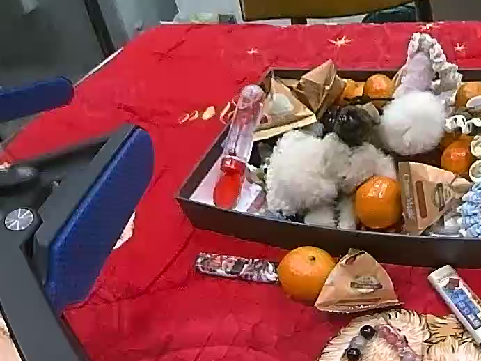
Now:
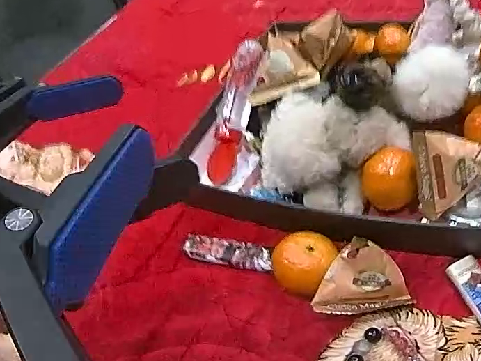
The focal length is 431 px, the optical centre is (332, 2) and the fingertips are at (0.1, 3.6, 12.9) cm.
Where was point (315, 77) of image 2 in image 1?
[312, 118]
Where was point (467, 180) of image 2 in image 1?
[444, 202]
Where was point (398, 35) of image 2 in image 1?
[384, 83]
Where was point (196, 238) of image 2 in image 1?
[207, 256]
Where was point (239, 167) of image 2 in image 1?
[242, 195]
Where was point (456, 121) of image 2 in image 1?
[434, 156]
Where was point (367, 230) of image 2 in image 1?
[362, 242]
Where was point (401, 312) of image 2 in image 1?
[391, 312]
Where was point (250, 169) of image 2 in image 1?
[253, 197]
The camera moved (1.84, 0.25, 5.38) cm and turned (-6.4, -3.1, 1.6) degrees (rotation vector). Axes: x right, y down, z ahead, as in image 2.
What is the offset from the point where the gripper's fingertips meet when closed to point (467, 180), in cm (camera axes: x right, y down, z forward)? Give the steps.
Same point in image 1: (444, 202)
Lens distortion: too large to triangulate
Depth by eye ≈ 23.8 cm
Right of the camera ≈ 8.3 cm
Down from the camera ≈ 10.8 cm
From the fingertips = (right, down, depth) - fingertips = (8.3, 10.8, 23.8) - (0.1, 3.6, 12.9) = (8.2, 7.2, 10.9) cm
Is that point where the fingertips would close? no
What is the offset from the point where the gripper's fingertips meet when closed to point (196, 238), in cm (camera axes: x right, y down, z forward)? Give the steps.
Same point in image 1: (207, 256)
Lens distortion: noticeable, but triangulation still works here
Corrected for the turn = (207, 256) rotated by (6.4, 3.1, -1.6) degrees = (244, 195)
Parallax in x = 244 - 196 = 48 px
Pixels from centre = 244 - 332 = -88 px
Depth = (focal length · move right - pixels from centre · move ahead) / parallax = (431 · 1.84 - (-88) · 5.38) / 48 = (793.04 - (-473.44)) / 48 = 1266.48 / 48 = 26.4 cm
Right of the camera ≈ -9.8 cm
Down from the camera ≈ 16.8 cm
From the fingertips = (right, down, depth) - fingertips = (-9.8, 16.8, 26.4) - (0.1, 3.6, 12.9) = (-9.9, 13.2, 13.5) cm
Is that point where the fingertips would close? no
